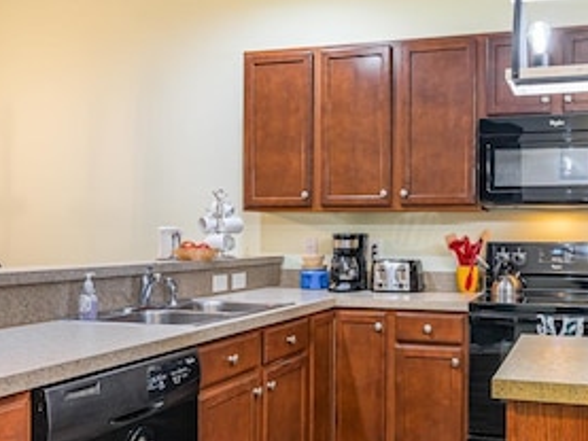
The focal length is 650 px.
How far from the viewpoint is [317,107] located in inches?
151

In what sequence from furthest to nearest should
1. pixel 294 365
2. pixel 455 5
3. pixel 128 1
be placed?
pixel 128 1, pixel 455 5, pixel 294 365

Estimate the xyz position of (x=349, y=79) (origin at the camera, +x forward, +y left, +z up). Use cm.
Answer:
(374, -33, 81)

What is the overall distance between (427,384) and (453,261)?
0.88 m

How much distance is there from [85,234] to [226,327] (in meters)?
2.81

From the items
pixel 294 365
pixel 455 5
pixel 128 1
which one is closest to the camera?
pixel 294 365

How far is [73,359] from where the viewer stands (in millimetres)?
1848

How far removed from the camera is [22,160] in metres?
5.33

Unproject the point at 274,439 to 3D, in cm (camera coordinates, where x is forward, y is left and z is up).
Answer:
(286, 7, -96)

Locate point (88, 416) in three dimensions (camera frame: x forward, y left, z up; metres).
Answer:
(1.85, 0.54, -0.53)

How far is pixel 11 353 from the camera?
77.1 inches

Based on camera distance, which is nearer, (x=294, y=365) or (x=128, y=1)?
(x=294, y=365)

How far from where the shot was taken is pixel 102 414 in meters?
1.90

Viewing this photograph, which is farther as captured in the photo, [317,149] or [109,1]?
[109,1]

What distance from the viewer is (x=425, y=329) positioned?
10.6 feet

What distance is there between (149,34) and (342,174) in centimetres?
193

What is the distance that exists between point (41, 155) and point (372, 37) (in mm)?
2715

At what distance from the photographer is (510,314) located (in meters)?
3.01

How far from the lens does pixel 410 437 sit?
325 cm

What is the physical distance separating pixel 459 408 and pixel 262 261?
1.54m

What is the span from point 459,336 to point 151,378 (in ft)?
5.42

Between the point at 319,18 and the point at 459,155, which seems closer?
the point at 459,155

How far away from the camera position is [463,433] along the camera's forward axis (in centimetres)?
313
